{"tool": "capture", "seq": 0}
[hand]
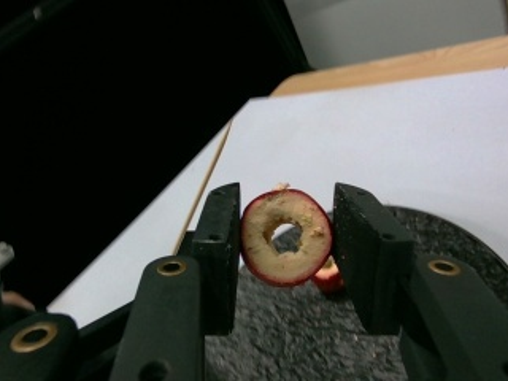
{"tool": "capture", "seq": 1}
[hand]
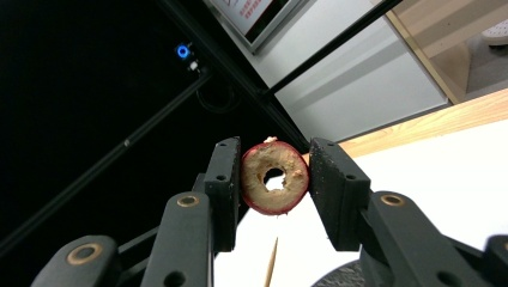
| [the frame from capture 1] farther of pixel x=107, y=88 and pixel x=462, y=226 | pixel x=107, y=88 |
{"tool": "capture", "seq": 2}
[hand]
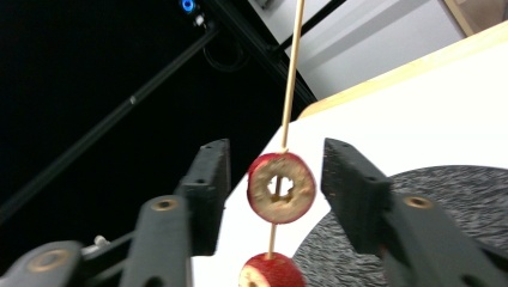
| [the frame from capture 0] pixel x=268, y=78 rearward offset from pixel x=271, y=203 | 155.1 centimeters |
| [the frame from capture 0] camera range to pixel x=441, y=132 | 29.8 centimeters |
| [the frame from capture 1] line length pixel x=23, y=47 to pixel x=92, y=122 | 42.9 centimeters |
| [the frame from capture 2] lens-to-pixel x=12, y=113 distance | 106.2 centimeters |
